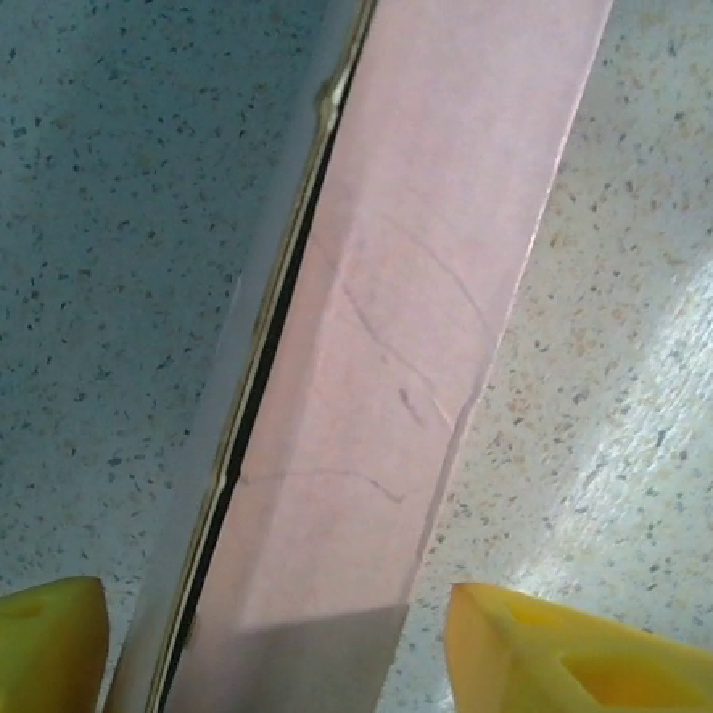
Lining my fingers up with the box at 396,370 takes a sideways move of 1.6 cm to the right.
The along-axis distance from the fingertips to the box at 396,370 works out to 1.0 cm.
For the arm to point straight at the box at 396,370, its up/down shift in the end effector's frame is 3.6 cm up.
